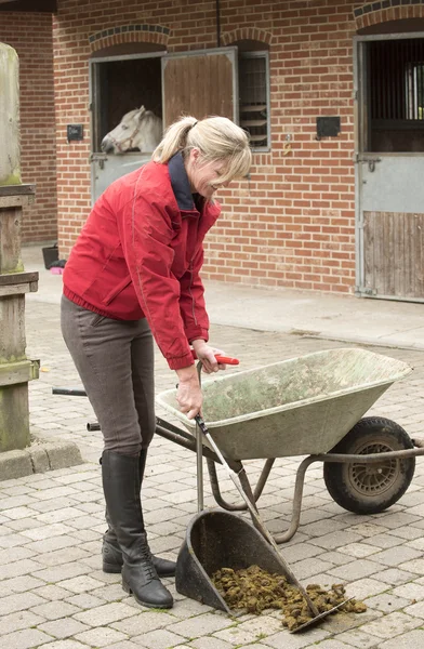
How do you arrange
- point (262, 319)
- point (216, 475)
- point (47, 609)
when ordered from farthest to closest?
point (262, 319) > point (216, 475) > point (47, 609)

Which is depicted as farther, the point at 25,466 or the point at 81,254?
the point at 25,466

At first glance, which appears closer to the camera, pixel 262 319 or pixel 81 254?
pixel 81 254

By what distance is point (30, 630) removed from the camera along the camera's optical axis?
6012 mm

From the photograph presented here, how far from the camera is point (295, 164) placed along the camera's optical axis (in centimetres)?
1689

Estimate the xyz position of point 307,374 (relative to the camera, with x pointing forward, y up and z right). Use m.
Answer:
(7.73, -0.23, 0.44)

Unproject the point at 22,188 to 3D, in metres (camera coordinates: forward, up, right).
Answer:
(8.68, 0.70, -0.98)

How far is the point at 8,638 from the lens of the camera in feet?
19.4

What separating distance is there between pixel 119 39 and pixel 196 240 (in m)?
12.8

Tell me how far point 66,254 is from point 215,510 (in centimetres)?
1413

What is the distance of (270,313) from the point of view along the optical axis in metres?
15.6

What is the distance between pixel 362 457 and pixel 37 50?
721 inches

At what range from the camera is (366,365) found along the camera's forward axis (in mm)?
7532

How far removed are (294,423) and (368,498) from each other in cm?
92

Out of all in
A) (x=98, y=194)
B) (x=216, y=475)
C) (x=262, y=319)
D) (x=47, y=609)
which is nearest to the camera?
(x=47, y=609)

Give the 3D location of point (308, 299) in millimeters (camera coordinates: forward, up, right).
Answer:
(16516, 249, 949)

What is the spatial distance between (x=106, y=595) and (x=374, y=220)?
32.7 ft

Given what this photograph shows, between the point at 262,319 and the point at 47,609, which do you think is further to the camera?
the point at 262,319

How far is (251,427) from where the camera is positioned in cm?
683

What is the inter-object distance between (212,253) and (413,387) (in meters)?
6.93

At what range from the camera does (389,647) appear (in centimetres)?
570

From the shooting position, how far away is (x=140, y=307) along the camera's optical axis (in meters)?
6.42

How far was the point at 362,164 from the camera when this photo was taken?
52.8 ft
